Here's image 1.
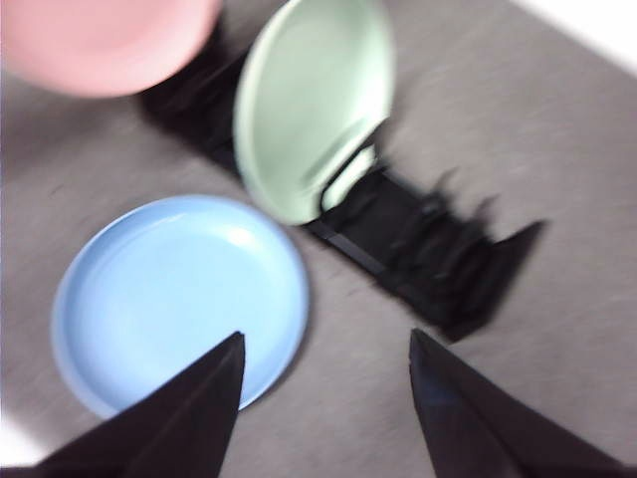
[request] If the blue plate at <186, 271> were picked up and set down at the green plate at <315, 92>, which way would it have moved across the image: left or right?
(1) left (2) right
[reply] 2
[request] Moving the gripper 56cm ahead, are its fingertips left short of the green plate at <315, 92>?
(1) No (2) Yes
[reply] 1
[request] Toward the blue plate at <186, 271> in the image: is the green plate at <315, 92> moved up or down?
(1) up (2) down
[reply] 2
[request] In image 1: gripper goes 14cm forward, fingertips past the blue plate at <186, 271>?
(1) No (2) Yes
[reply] 1
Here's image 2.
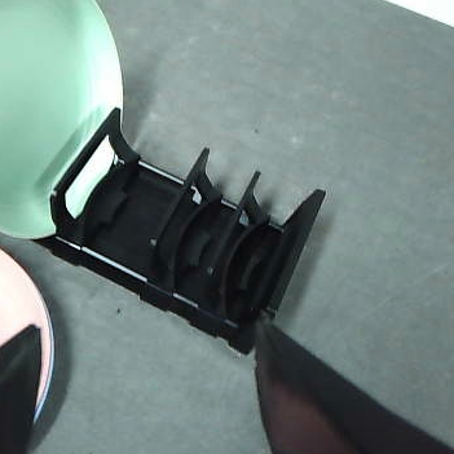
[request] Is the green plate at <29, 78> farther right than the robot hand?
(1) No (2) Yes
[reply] 1
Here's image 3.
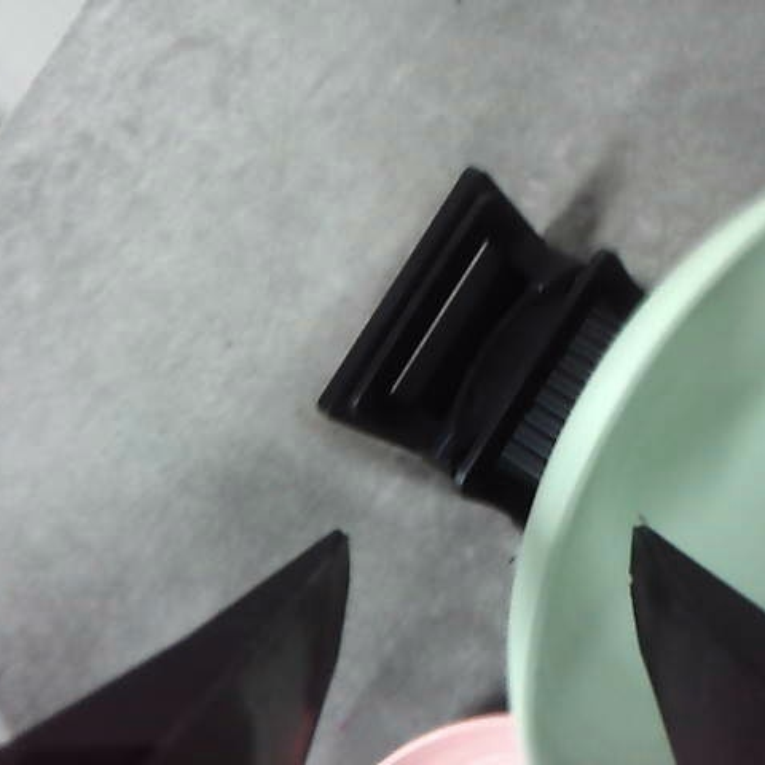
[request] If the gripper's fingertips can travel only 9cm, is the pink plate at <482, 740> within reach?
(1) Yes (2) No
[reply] 2
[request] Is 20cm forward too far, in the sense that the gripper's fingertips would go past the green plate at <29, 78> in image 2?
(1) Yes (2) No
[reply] 2
